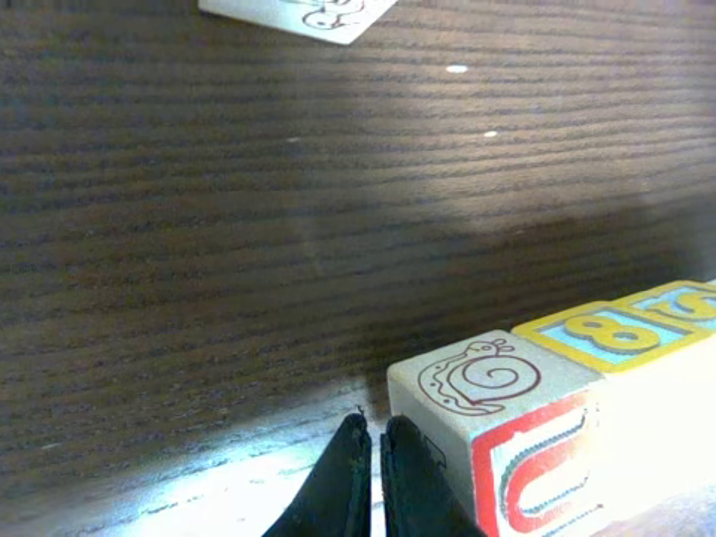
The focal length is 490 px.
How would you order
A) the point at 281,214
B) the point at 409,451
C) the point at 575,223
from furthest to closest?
the point at 575,223 > the point at 281,214 > the point at 409,451

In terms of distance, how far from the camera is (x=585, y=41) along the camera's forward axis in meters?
0.128

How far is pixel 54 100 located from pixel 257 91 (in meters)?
0.035

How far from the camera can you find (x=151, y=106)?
0.295ft

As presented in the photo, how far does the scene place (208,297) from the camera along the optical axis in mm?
97

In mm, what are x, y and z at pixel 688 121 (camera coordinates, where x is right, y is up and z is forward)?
(104, 46, 148)

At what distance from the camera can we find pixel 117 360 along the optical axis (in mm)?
92

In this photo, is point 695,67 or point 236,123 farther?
point 695,67

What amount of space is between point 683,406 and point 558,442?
0.031 metres

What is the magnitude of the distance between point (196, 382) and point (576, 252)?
105 mm

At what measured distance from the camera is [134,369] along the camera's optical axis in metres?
0.093

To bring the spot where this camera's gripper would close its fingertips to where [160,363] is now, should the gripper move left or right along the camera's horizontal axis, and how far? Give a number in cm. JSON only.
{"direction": "left", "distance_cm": 4.1}

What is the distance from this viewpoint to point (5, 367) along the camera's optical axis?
0.085 metres

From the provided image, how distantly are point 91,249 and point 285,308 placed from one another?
0.038m

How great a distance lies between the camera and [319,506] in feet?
0.200

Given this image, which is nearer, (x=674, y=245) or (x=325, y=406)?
(x=325, y=406)

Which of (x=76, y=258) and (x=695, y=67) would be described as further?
(x=695, y=67)

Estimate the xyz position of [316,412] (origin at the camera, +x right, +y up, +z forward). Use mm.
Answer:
(-9, -32, 109)

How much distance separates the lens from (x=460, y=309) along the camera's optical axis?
0.121 m

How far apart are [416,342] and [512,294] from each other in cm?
3.0

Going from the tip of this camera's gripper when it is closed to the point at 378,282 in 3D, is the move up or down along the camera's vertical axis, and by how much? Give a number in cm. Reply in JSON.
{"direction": "up", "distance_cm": 3.1}

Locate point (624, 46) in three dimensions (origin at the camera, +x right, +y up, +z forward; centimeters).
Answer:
(7.6, 6.3, 13.4)

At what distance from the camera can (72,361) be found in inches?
3.51

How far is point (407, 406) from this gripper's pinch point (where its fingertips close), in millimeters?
12

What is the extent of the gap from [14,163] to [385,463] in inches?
3.16

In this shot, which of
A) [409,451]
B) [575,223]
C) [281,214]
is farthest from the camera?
[575,223]

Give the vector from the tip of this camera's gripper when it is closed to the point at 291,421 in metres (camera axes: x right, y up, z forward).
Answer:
(-0.017, 0.001, 0.011)
